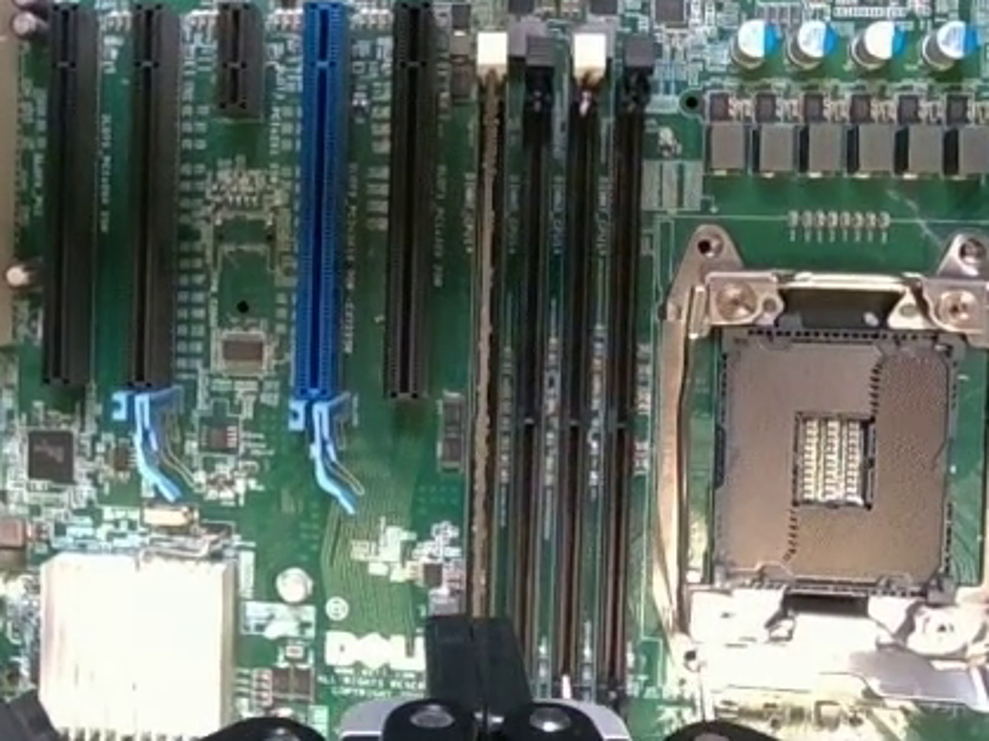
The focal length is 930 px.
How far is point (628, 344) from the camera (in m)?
0.21
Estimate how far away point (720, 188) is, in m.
0.21
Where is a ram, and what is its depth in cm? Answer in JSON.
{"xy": [486, 330], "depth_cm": 19.7}
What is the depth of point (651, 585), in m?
0.21
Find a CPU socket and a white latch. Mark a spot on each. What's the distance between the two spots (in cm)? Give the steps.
CPU socket: pixel (838, 450), depth ≈ 20.8 cm
White latch: pixel (490, 53), depth ≈ 19.8 cm
Gap across the image ≈ 11.7 cm
Depth gap = 20.8 - 19.8 = 1.0 cm
Total distance = √(gap across the image² + depth gap²) = √(11.7² + 1.0²) = 11.7 cm
